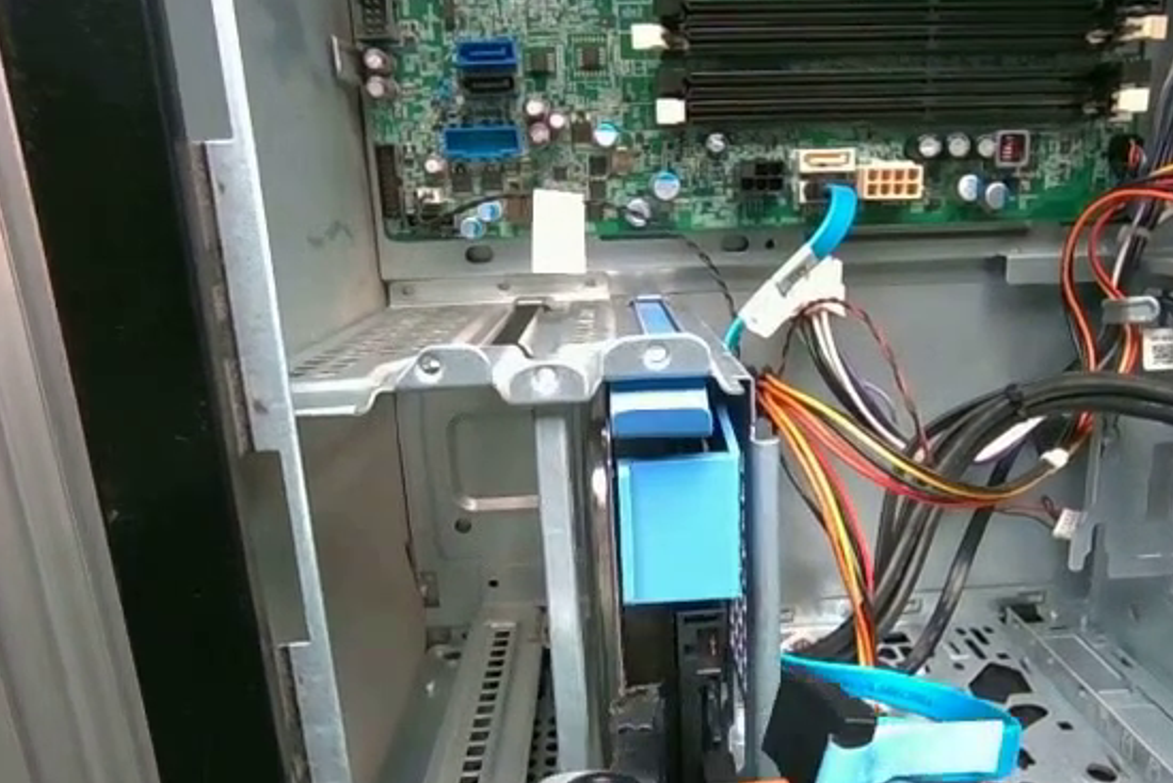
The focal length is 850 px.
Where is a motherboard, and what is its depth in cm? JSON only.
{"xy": [692, 62], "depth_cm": 25.9}
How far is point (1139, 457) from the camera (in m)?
0.262
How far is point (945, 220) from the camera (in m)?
0.284
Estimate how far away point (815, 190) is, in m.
0.270
